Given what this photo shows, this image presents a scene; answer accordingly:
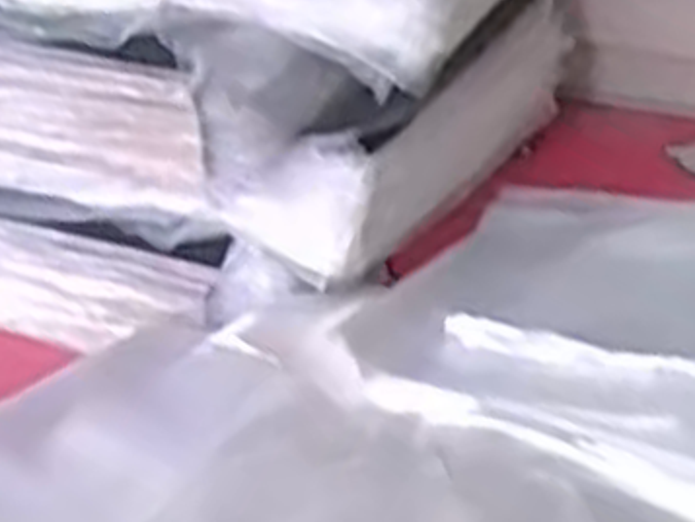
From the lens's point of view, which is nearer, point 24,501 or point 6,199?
point 24,501

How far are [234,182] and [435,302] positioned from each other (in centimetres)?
16.4

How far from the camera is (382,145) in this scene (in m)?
0.834

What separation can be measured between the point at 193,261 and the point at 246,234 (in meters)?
0.041

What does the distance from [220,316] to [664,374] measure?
0.788 ft

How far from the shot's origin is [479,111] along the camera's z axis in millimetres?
953

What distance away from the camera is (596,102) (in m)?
1.106

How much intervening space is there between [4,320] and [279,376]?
0.635 ft

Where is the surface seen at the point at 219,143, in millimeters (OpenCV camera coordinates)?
(-67, -62, 796)

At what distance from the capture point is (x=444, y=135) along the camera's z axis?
0.900 meters

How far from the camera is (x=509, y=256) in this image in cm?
94.7

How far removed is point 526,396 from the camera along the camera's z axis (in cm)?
81.2

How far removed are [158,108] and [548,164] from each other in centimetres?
38.2

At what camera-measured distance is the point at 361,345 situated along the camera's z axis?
2.851 ft

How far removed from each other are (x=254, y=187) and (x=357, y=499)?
21.6cm

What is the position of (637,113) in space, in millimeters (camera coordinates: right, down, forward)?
(209, -107, 1105)

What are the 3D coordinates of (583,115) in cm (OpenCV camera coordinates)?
(17.0, -10.5, 110.1)

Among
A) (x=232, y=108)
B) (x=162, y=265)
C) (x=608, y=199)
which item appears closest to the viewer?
(x=232, y=108)

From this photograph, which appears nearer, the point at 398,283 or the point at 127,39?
the point at 127,39

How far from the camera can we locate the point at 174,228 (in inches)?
34.73

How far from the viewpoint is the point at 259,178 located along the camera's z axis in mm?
816

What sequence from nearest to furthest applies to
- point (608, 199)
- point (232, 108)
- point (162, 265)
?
1. point (232, 108)
2. point (162, 265)
3. point (608, 199)
